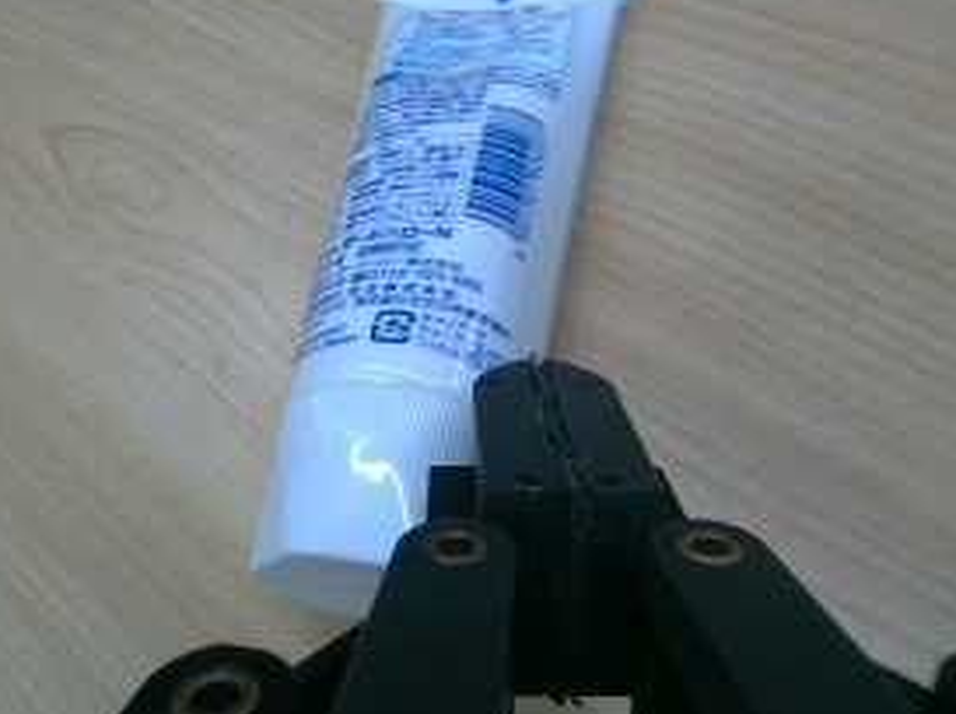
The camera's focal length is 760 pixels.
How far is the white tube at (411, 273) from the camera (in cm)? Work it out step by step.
Real span ≈ 4.1 cm
Endpoints: (324, 253), (552, 307)
Span in the image = √((552 − 324)² + (307 − 253)²) = 234 px
Distance = focal length × real span ÷ span in the image = 760 × 4.1 ÷ 234 = 13.3 cm
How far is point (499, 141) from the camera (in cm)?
13.7
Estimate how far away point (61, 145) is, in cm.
19.2
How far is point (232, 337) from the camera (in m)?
0.16
